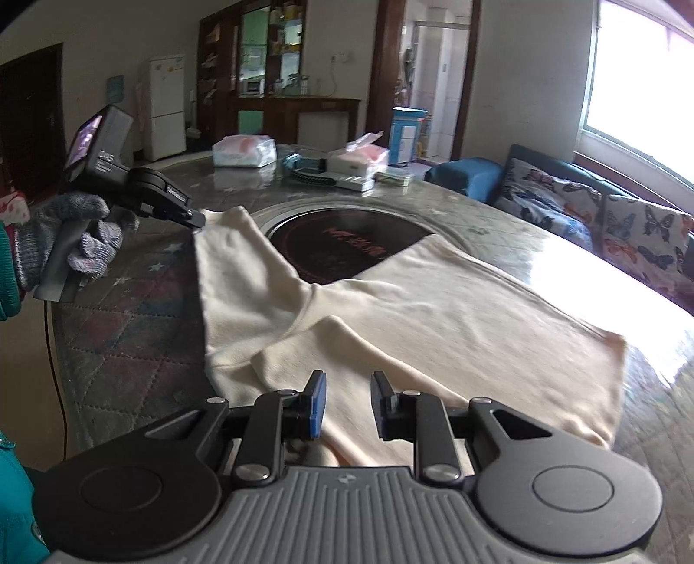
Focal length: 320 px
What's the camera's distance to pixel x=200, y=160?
roughly 706 mm
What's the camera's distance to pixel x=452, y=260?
roughly 377 mm
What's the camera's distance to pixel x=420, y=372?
roughly 216 mm
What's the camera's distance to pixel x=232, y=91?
roughly 3506 mm
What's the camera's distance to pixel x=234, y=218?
roughly 404 mm
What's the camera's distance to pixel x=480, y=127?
roughly 1833 mm
